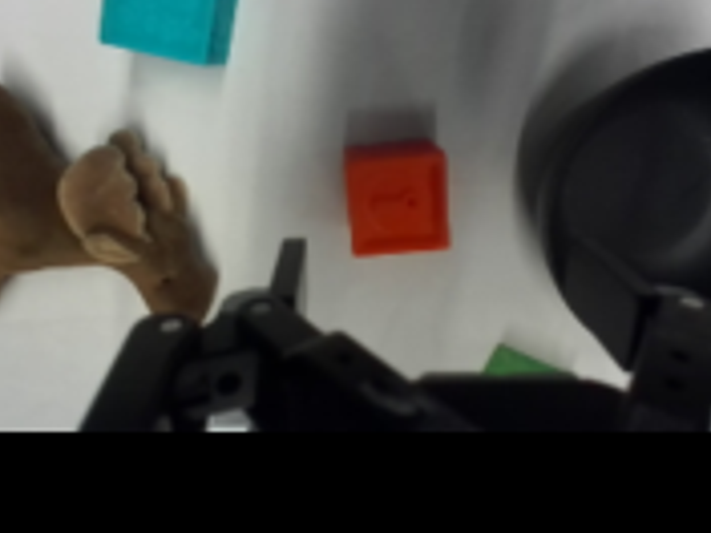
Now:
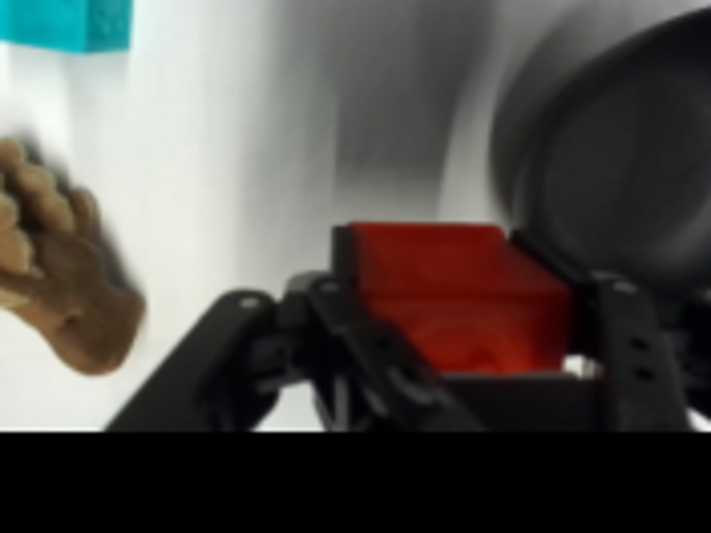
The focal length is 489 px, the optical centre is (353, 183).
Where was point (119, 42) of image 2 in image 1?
[223, 57]
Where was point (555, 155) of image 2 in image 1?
[573, 168]
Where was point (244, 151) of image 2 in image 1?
[312, 151]
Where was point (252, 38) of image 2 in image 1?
[326, 60]
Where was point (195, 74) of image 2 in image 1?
[278, 87]
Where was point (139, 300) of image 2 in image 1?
[213, 272]
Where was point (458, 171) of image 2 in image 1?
[489, 178]
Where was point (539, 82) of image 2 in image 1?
[561, 107]
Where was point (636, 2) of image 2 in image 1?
[644, 44]
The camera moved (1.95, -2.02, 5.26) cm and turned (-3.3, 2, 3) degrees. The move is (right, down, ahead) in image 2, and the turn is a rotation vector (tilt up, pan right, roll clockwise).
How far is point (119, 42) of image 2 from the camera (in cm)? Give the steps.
Same point in image 1: (223, 57)
Lens distortion: small
Without the rotation = (223, 57) rotated by (3.3, -2, -3) degrees = (195, 33)
Parallax in x = 195 − 119 = 76 px
Pixels from centre = 195 − 353 = -158 px
Depth = (focal length × move right − pixels from centre × move ahead) ÷ parallax = (489 × 1.95 − (-158) × 5.26) ÷ 76 = (953.55 − (-831.08)) ÷ 76 = 1784.63 ÷ 76 = 23.5 cm
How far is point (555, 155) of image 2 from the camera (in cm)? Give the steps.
Same point in image 1: (573, 168)
Lens distortion: small
Without the rotation = (573, 168) rotated by (3.3, -2, -3) degrees = (552, 129)
Parallax in y = 129 − 155 = -26 px
Pixels from centre = 129 − 183 = -54 px
Depth = (focal length × move down − pixels from centre × move ahead) ÷ parallax = (489 × (-2.02) − (-54) × 5.26) ÷ (-26) = (-987.78 − (-284.04)) ÷ (-26) = -703.74 ÷ (-26) = 27.1 cm
